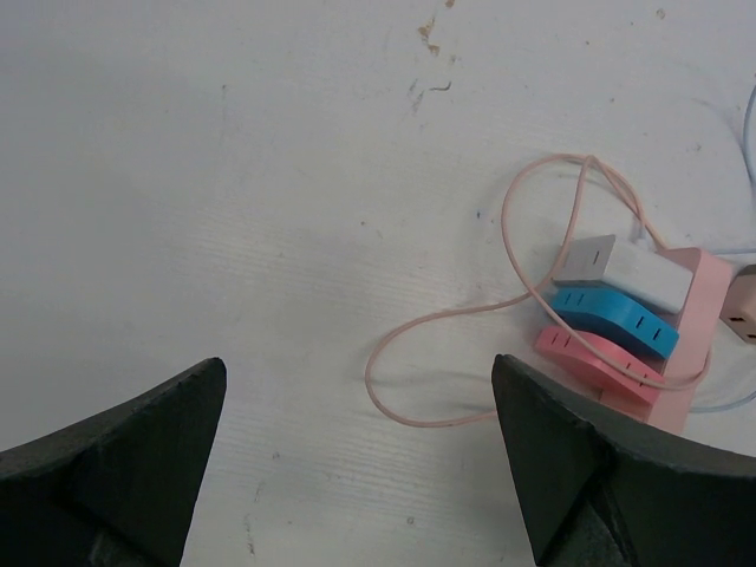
Question: For lining up with the pink power strip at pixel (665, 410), which lateral direction is correct for the gripper?
Answer: right

Question: For reaching the pink power strip, does the white plug go up or down in the picture?
Answer: down

Question: Horizontally, does moving the gripper right lead away from the white plug?
Answer: no

Question: Would the gripper fingertips overshoot the white plug given a forward move of 70 mm?
Answer: no

Question: With a forward move of 20 mm, do the fingertips end up beyond where they'd be level with the pink power strip?
Answer: no

